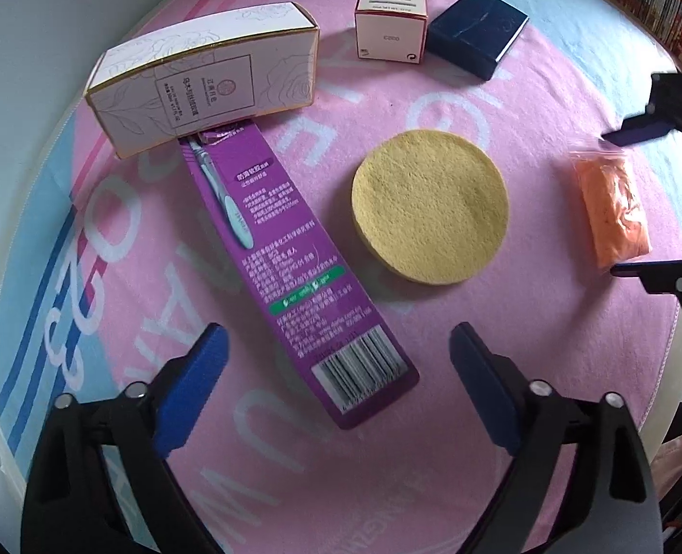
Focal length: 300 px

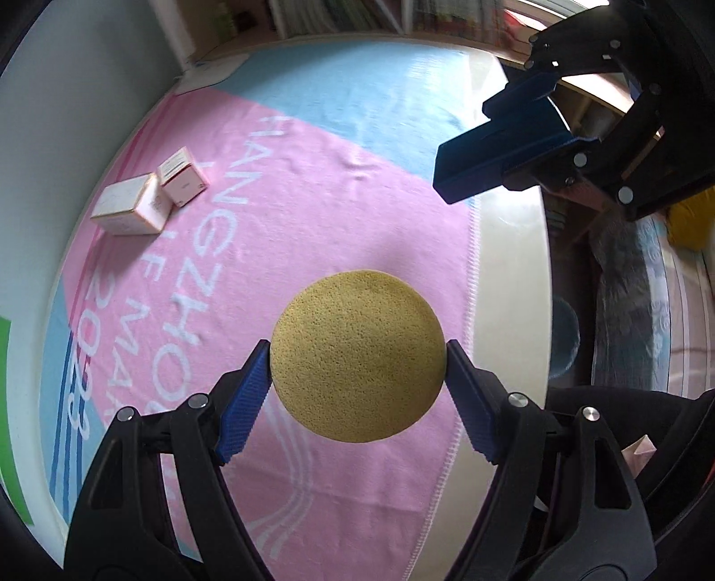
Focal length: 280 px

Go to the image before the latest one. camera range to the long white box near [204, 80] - 101 mm
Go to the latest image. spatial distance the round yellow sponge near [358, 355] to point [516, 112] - 162 mm
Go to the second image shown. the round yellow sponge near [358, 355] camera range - 109 mm
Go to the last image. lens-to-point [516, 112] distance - 123 mm
